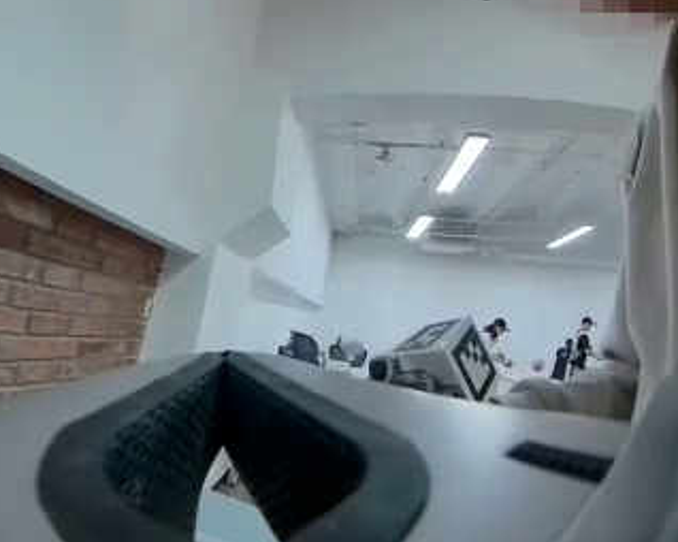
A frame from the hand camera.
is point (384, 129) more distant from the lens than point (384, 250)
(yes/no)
no
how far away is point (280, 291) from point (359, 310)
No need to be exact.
3.7 meters
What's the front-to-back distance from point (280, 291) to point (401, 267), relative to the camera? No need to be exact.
3.7 meters
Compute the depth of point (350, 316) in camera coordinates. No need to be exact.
6.3 meters
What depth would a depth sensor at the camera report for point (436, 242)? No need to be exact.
6.5 meters
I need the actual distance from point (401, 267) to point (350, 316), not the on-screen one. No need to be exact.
1.3 meters
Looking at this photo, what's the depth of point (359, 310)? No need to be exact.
6.3 meters
